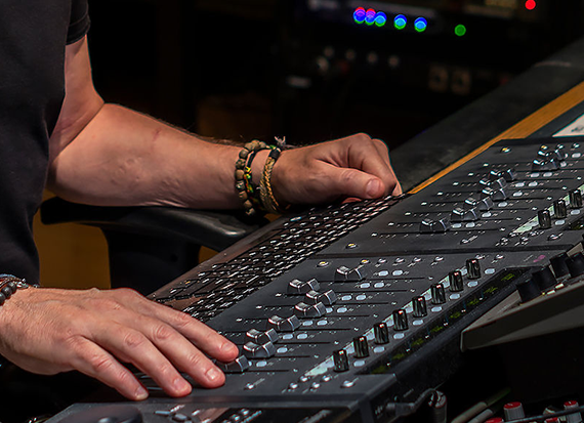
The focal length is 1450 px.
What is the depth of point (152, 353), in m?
1.052
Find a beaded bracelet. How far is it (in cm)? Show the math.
Position in the image: (247, 178)
Opposite edges: (247, 214), (249, 142)
Apparent span = √((249 - 247)² + (214 - 142)²) = 72 px
True span ≈ 7.2 cm
Depth = focal length × true span / apparent span = 1450 × 7.2 / 72 = 145.0 cm
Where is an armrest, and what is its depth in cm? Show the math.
Position in the image: (154, 237)
Opposite edges: (41, 220), (266, 222)
Apparent span = √((266 - 41)² + (222 - 220)²) = 225 px
True span ≈ 22.5 cm
Depth = focal length × true span / apparent span = 1450 × 22.5 / 225 = 145.0 cm
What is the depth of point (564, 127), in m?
1.453
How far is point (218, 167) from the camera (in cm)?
147.6
